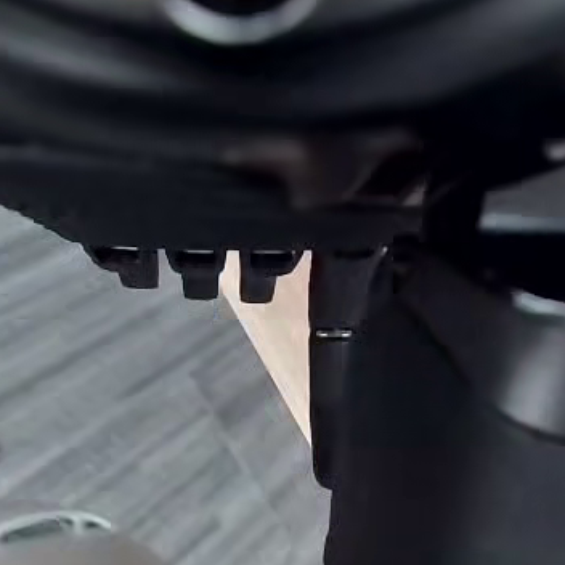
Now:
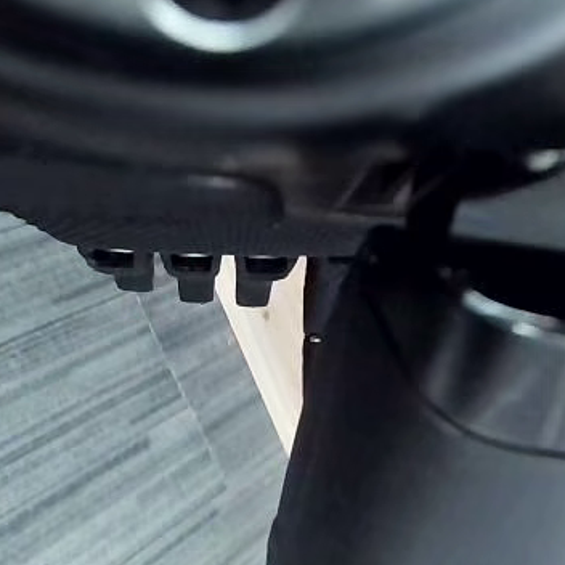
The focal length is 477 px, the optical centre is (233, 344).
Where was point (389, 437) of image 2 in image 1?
on the gripper
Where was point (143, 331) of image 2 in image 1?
[197, 408]
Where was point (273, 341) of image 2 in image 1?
hidden
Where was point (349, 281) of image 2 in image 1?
on the gripper
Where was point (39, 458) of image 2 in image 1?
hidden
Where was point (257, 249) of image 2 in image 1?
on the gripper
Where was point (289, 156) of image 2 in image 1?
on the gripper
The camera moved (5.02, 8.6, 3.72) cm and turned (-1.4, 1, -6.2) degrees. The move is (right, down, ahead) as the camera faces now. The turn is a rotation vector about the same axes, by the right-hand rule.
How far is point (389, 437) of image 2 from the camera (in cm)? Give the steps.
Same point in image 1: it moves with the camera, so can't triangulate
Depth by eye ≈ 4.5 cm
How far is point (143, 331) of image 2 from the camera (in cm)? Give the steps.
Same point in image 1: (197, 408)
Lens distortion: small
With the camera's turn undone = (197, 408) rotated by (1.4, -1, 6.2) degrees = (183, 392)
Parallax in y = 392 - 331 = 61 px
Pixels from centre = 392 - 344 = 48 px
Depth = (focal length × move down - pixels from centre × move ahead) / parallax = (477 × 8.6 - 48 × 3.72) / 61 = (4102.2 - 178.56) / 61 = 3923.64 / 61 = 64.3 cm
